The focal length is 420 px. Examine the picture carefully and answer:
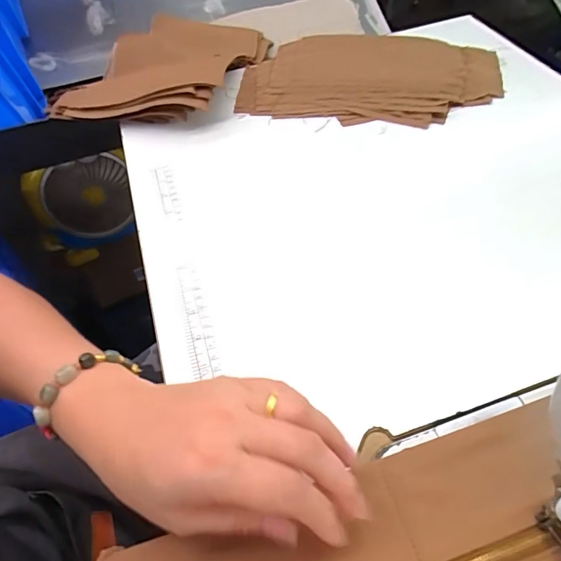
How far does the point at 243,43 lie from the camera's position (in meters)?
0.73

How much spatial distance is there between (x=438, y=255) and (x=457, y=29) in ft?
1.16

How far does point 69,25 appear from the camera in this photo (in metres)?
0.71

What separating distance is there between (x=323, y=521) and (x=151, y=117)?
46.1cm

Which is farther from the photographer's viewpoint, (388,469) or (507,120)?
(507,120)

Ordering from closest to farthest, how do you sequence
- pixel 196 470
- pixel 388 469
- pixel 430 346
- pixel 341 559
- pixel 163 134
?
pixel 196 470, pixel 341 559, pixel 388 469, pixel 163 134, pixel 430 346

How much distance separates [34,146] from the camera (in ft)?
1.90

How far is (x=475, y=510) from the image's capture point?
0.805 feet

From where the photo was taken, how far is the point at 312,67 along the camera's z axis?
534 mm

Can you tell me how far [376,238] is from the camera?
56.5cm

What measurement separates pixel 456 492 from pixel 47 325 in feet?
0.96

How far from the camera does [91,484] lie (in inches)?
15.72

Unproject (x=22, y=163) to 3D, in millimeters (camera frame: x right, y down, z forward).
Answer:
(-381, -173, 615)

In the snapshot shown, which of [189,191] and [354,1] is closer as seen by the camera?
[189,191]

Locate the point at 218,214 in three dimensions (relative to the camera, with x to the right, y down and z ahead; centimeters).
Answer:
(-8.4, -9.0, 56.3)

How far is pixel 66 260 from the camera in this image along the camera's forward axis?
896mm

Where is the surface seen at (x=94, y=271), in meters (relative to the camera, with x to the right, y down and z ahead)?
(-0.410, -0.020, 0.918)

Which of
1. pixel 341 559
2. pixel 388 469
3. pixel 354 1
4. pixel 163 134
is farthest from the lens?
pixel 354 1

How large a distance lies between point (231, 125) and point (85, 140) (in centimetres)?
22.0

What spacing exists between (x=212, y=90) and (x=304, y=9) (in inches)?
16.46

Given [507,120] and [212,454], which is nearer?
[212,454]

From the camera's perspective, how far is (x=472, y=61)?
1.746 feet

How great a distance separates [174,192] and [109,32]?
1.507 feet
